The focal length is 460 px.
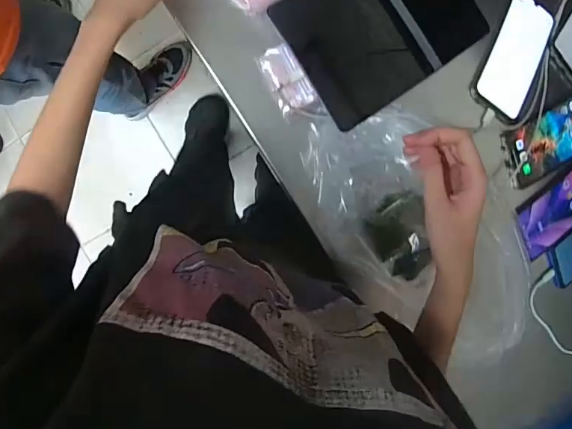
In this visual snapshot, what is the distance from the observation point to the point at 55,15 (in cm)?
53.5

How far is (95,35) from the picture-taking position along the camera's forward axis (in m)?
0.351

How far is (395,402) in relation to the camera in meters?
0.259

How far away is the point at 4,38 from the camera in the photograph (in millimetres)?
452

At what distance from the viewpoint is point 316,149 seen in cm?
52.5

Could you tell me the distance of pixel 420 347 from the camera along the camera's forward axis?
391 mm

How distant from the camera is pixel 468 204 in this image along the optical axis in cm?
36.2

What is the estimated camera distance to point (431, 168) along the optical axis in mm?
370
